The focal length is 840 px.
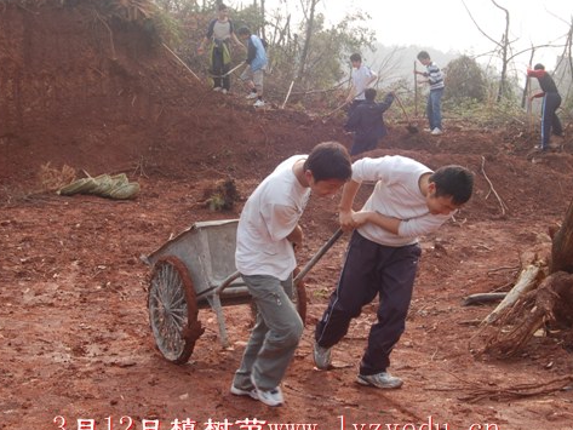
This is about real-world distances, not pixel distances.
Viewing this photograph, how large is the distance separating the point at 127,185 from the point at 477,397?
7.10 metres

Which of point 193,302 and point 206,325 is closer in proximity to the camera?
point 193,302

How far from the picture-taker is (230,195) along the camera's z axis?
9929 millimetres

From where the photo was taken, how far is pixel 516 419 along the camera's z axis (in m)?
4.10

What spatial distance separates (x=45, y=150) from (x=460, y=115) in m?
8.60

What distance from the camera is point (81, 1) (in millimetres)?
13772

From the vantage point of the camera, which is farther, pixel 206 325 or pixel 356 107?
pixel 356 107

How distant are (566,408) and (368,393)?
1016 mm

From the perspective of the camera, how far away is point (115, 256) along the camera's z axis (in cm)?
814

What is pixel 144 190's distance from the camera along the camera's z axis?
11342mm

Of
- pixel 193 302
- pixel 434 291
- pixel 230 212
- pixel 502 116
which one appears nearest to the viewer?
pixel 193 302

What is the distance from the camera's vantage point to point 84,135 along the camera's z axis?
13113 mm

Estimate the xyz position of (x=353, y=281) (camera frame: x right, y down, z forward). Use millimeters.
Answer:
(360, 360, 4534)

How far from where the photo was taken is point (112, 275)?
24.8 feet

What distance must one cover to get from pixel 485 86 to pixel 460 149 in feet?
19.5

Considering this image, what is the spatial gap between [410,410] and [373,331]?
0.49 meters

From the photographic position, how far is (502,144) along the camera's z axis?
14.5m

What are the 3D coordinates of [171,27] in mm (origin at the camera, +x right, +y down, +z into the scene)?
(-1977, -3229, 14446)

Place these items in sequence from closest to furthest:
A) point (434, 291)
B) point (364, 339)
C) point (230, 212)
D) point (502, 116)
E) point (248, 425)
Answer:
point (248, 425), point (364, 339), point (434, 291), point (230, 212), point (502, 116)

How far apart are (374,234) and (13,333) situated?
2668mm

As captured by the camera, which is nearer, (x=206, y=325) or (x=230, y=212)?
(x=206, y=325)

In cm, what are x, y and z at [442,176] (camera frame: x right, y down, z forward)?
(75, -19, 403)

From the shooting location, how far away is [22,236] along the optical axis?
8569mm
